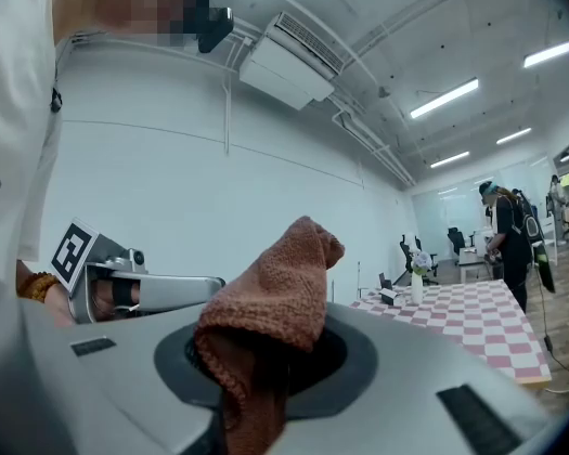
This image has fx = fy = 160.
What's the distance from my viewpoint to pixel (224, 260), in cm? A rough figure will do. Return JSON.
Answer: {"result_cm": 112}
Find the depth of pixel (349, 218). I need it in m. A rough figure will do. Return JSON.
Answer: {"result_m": 2.22}
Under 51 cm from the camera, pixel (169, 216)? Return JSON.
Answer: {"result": false}
